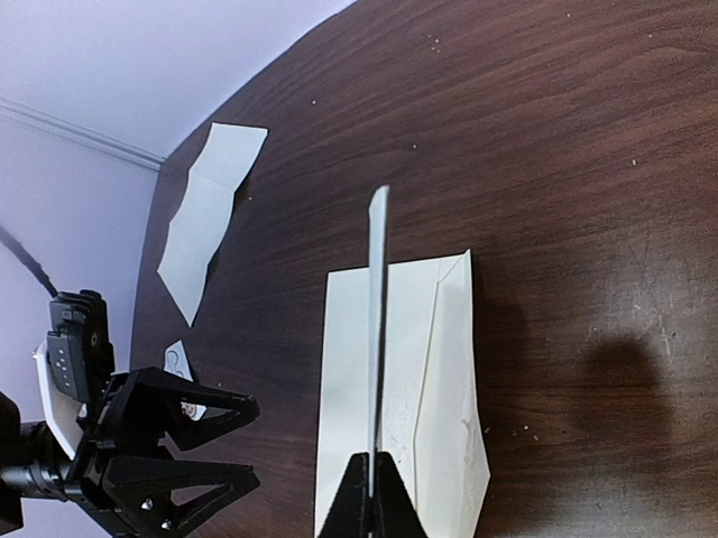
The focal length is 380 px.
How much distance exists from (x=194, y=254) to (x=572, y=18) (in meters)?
0.476

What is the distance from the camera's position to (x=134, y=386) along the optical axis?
199mm

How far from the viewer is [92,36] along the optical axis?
391 mm

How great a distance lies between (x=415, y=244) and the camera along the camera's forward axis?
0.797 feet

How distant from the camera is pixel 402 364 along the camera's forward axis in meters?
0.228

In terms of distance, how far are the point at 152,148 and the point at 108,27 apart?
33.3 centimetres

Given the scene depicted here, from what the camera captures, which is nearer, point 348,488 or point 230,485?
point 348,488

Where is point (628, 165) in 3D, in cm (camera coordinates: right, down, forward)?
(13.9, -5.3, 16.2)

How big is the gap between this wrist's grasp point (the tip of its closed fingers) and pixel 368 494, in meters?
0.022

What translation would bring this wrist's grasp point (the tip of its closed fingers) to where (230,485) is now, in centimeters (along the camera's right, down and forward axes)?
(-7.2, 6.1, 7.7)

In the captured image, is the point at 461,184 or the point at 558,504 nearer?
the point at 558,504

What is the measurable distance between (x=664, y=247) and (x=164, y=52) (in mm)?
621

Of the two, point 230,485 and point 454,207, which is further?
point 454,207

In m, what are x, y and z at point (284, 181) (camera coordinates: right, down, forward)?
(-0.078, -0.083, 0.359)

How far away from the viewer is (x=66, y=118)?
1.831 ft

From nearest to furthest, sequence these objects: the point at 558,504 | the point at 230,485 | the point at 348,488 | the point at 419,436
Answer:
the point at 348,488
the point at 558,504
the point at 230,485
the point at 419,436

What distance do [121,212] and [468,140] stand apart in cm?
72.8

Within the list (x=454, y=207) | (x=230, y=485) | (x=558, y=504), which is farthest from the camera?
(x=454, y=207)

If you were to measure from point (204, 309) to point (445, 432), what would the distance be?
1.049 ft

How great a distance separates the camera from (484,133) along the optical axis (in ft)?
0.740

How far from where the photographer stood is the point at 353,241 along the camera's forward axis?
0.280 meters

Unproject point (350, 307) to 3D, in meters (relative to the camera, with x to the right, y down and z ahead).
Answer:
(-0.010, 0.029, 0.267)

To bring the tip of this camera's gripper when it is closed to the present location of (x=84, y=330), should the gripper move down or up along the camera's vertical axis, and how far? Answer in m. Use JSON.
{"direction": "up", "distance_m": 0.025}

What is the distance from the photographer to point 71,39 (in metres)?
0.385

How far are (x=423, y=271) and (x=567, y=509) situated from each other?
0.531 ft

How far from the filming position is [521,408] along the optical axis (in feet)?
0.577

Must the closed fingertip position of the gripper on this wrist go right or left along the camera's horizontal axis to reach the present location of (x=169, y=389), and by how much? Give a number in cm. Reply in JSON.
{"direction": "left", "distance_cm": 12.2}
